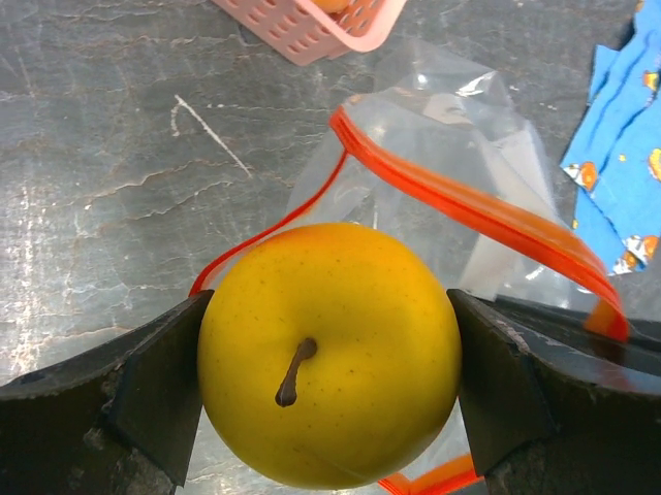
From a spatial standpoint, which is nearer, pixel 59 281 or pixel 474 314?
pixel 474 314

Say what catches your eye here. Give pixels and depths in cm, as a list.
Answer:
- yellow fruit [331, 309]: 10.1 cm

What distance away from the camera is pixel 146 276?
0.851 ft

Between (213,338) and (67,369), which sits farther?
(213,338)

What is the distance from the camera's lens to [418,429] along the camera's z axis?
0.321 ft

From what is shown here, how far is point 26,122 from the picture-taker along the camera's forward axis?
21.9cm

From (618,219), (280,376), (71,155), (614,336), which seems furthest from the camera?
(618,219)

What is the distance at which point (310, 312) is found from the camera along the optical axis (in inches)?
4.00

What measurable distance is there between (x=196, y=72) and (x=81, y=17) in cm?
6.5

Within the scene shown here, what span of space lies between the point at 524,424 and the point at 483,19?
37.8 cm

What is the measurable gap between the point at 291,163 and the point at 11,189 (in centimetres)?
16.7

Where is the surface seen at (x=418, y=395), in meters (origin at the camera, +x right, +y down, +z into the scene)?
(0.020, 0.036, 0.097)

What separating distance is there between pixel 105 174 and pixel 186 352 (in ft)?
0.593

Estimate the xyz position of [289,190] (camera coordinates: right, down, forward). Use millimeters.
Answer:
(-35, -42, 296)

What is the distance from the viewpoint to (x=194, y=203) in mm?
267

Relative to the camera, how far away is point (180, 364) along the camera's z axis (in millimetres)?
103

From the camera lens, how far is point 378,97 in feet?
1.034

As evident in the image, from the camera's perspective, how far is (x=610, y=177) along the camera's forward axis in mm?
474
